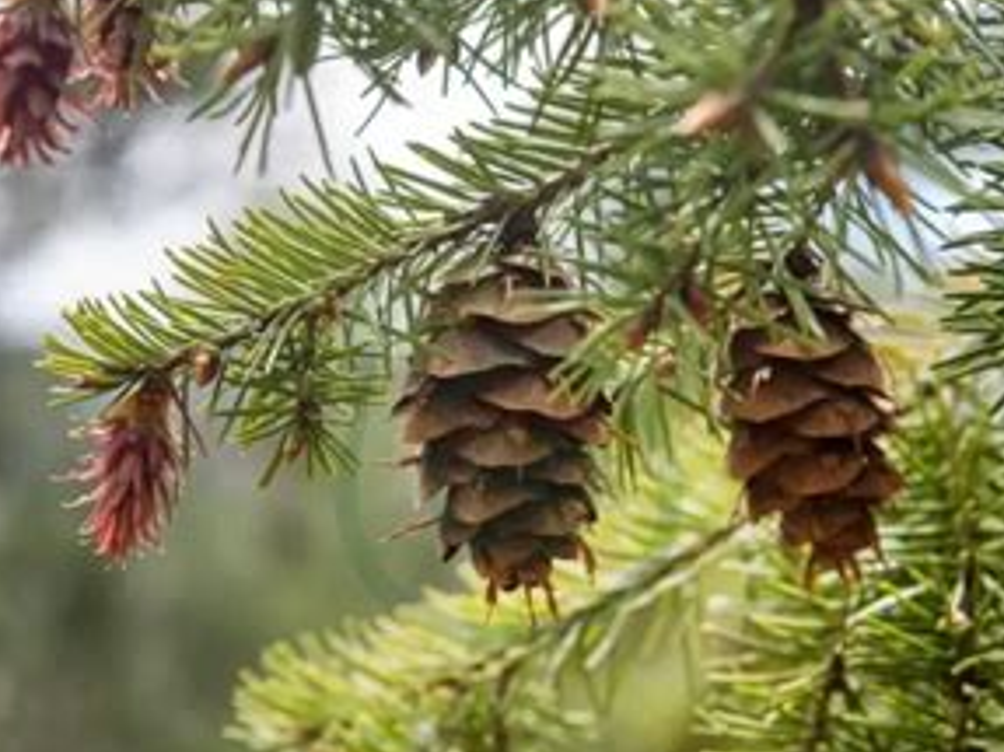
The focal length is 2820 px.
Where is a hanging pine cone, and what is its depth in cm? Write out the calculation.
Location: (505, 424)
Endpoints: (491, 267), (519, 589)
Size in the image = √((519 − 491)² + (589 − 267)²) = 323 px
True size ≈ 5.6 cm
Depth = focal length × true size / size in the image = 2820 × 5.6 / 323 = 48.9 cm
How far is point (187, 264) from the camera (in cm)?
52.5
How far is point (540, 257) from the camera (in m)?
0.495
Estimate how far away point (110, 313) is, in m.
0.518
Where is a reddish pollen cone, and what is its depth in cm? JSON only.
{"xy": [26, 71], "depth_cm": 50.6}
